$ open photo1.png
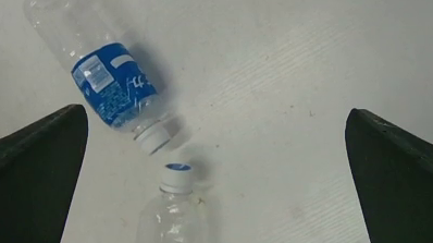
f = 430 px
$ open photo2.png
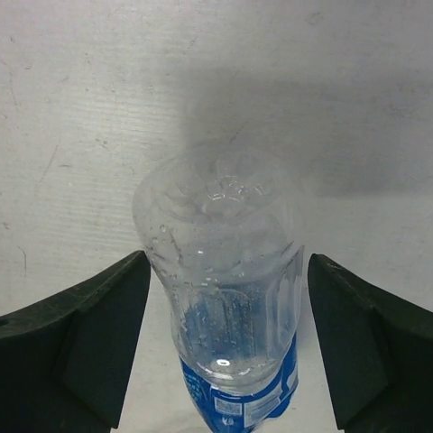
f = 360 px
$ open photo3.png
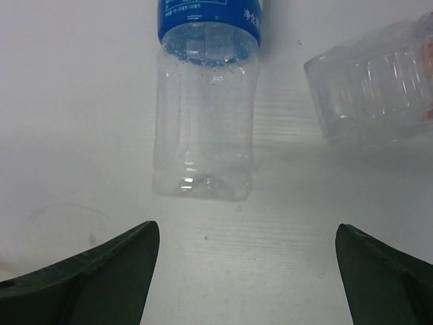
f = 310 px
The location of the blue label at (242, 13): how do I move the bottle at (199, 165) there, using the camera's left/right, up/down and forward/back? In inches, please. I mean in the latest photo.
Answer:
right by 1.4, up by 3.3 and back by 2.8
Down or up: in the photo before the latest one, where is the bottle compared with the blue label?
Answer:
up
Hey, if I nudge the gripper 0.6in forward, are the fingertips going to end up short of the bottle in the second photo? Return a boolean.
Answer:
true
